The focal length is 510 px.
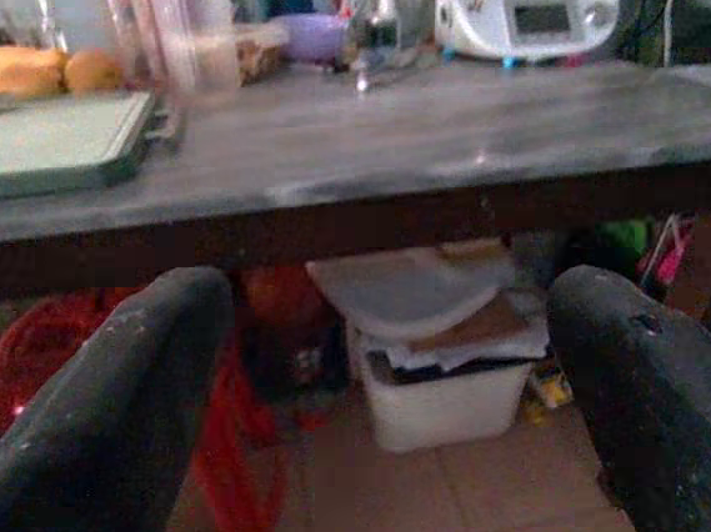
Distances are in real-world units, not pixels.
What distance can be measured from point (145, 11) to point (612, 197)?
1.993 feet

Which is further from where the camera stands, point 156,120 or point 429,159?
point 156,120

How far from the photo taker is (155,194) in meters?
0.42

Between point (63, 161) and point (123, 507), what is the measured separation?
44.6 centimetres

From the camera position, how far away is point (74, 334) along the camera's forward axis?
67.2 centimetres

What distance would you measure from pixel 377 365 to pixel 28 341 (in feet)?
1.78

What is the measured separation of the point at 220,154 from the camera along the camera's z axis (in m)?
0.50

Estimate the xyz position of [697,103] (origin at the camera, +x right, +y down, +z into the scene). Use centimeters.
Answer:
(40.1, -19.1, 58.8)

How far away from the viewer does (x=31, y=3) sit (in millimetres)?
782

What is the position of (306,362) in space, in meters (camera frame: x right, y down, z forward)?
(-0.108, 0.215, 1.133)

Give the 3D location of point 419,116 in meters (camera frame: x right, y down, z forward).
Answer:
(0.072, -0.170, 0.576)

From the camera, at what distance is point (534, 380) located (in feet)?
3.51

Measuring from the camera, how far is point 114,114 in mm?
562

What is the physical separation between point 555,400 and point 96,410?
1123 millimetres

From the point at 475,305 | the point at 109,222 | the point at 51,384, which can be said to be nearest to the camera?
the point at 51,384

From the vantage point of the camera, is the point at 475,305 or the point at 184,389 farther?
the point at 475,305

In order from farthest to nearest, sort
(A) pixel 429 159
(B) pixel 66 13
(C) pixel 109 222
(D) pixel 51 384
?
(B) pixel 66 13 > (A) pixel 429 159 > (C) pixel 109 222 > (D) pixel 51 384

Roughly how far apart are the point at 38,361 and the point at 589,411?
2.311ft

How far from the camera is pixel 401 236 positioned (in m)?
0.48

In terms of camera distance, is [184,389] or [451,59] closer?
[184,389]

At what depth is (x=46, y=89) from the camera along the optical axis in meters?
0.65

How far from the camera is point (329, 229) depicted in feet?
1.48

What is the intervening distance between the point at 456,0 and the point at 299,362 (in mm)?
768
